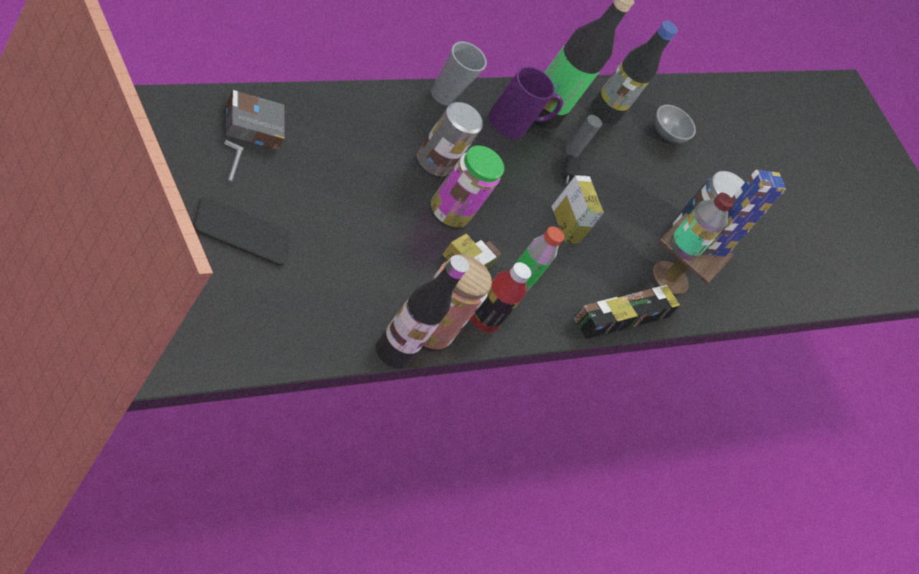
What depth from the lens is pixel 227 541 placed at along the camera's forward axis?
3.98 metres

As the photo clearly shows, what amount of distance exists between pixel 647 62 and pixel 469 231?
1.694 feet

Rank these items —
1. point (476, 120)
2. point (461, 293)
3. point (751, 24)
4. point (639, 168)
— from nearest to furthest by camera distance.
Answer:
point (461, 293)
point (476, 120)
point (639, 168)
point (751, 24)

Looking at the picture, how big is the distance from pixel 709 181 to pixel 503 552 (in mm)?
913

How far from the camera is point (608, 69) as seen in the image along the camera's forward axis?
5332 mm

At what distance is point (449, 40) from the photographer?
5122 millimetres

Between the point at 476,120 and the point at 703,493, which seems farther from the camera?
the point at 703,493

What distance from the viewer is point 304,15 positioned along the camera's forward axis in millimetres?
4942

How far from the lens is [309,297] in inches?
132.68

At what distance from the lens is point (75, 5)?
308.3cm

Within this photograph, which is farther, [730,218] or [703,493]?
[703,493]

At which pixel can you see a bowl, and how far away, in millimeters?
[674,124], 4031 millimeters

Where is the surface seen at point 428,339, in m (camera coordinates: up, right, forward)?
(-0.082, -0.048, 3.398)

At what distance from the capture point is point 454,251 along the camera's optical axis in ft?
11.61

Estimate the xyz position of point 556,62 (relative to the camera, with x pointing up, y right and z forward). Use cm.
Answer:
(38.7, 16.6, 379.1)

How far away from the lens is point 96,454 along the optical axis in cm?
316.8

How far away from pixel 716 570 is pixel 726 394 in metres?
0.48

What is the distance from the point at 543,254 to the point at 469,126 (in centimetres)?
24.9

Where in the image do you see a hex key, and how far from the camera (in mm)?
[235, 158], 3465 mm
